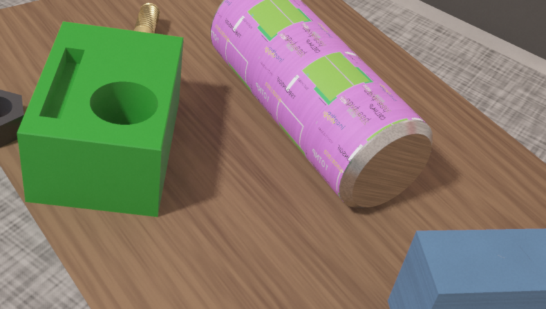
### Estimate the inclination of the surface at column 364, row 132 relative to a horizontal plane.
approximately 35°

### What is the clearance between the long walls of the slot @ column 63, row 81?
approximately 0.009 m

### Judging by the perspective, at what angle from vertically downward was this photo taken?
approximately 47°

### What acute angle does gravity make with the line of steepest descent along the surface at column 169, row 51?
approximately 90°

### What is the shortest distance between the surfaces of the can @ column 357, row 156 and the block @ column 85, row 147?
approximately 0.028 m

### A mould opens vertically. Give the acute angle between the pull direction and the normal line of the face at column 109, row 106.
approximately 90°

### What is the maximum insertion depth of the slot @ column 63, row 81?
approximately 0.009 m

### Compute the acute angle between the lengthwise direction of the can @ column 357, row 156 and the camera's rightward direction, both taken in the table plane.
approximately 59°

